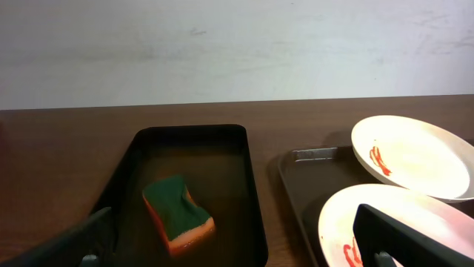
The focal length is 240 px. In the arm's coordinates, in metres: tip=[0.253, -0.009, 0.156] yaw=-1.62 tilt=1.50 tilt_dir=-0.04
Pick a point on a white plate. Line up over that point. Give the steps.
White plate: pixel (426, 156)
Where the gripper would land: below the picture
Error right in the picture ≈ 0.310 m
Error up in the picture ≈ 0.258 m
Picture right, in the arm's axes = (cos(yaw), sin(yaw)) = (cos(-1.62), sin(-1.62)) = (-0.049, -0.999)
Picture up, in the arm's axes = (-sin(yaw), cos(yaw)) = (0.999, -0.049)
Move = error right · picture right + error up · picture up = 0.310 · (-0.049, -0.999) + 0.258 · (0.999, -0.049) = (0.243, -0.322) m
Goal = tip + move = (0.253, -0.009) + (0.243, -0.322) = (0.496, -0.331) m
Length of the move = √(0.243² + (-0.322)²) = 0.403 m
Already lined up (within 0.02 m)? 0.403 ≥ 0.02, so no
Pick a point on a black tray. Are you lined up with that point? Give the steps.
Black tray: pixel (201, 152)
Where the gripper would land: below the picture
Error right in the picture ≈ -0.065 m
Error up in the picture ≈ 0.286 m
Picture right, in the arm's axes = (cos(yaw), sin(yaw)) = (cos(-1.62), sin(-1.62)) = (-0.049, -0.999)
Picture up, in the arm's axes = (-sin(yaw), cos(yaw)) = (0.999, -0.049)
Move = error right · picture right + error up · picture up = -0.065 · (-0.049, -0.999) + 0.286 · (0.999, -0.049) = (0.289, 0.051) m
Goal = tip + move = (0.253, -0.009) + (0.289, 0.051) = (0.542, 0.042) m
Length of the move = √(0.289² + 0.051²) = 0.293 m
Lined up (within 0.02 m)? 0.293 ≥ 0.02, so no
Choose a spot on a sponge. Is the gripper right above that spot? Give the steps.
Sponge: pixel (183, 222)
Where the gripper would land: below the picture
Error right in the picture ≈ -0.062 m
Error up in the picture ≈ 0.118 m
Picture right, in the arm's axes = (cos(yaw), sin(yaw)) = (cos(-1.62), sin(-1.62)) = (-0.049, -0.999)
Picture up, in the arm's axes = (-sin(yaw), cos(yaw)) = (0.999, -0.049)
Move = error right · picture right + error up · picture up = -0.062 · (-0.049, -0.999) + 0.118 · (0.999, -0.049) = (0.121, 0.056) m
Goal = tip + move = (0.253, -0.009) + (0.121, 0.056) = (0.374, 0.047) m
Length of the move = √(0.121² + 0.056²) = 0.133 m
Lined up (within 0.02 m)? 0.133 ≥ 0.02, so no
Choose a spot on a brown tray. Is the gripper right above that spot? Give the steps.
Brown tray: pixel (320, 170)
Where the gripper would land: below the picture
Error right in the picture ≈ 0.130 m
Error up in the picture ≈ 0.238 m
Picture right, in the arm's axes = (cos(yaw), sin(yaw)) = (cos(-1.62), sin(-1.62)) = (-0.049, -0.999)
Picture up, in the arm's axes = (-sin(yaw), cos(yaw)) = (0.999, -0.049)
Move = error right · picture right + error up · picture up = 0.130 · (-0.049, -0.999) + 0.238 · (0.999, -0.049) = (0.231, -0.142) m
Goal = tip + move = (0.253, -0.009) + (0.231, -0.142) = (0.484, -0.151) m
Length of the move = √(0.231² + (-0.142)²) = 0.271 m
Lined up (within 0.02 m)? 0.271 ≥ 0.02, so no
